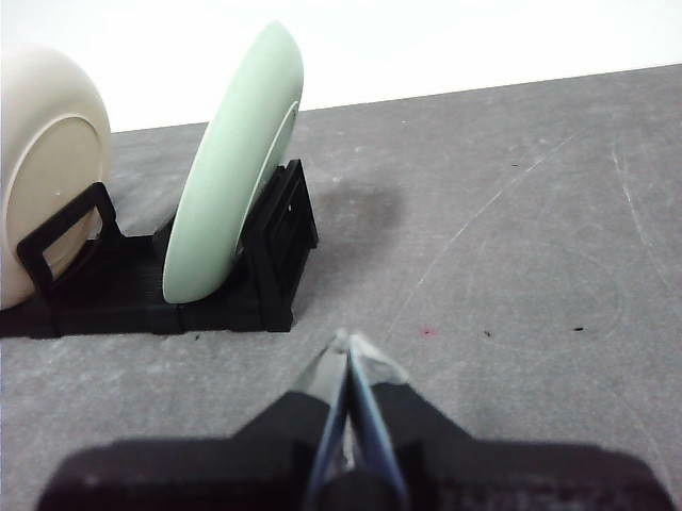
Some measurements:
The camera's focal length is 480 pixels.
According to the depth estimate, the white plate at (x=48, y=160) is 33.2 centimetres from the camera.
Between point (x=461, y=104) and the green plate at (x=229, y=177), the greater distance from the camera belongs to point (x=461, y=104).
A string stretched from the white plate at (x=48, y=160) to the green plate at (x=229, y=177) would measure 16.9 centimetres.
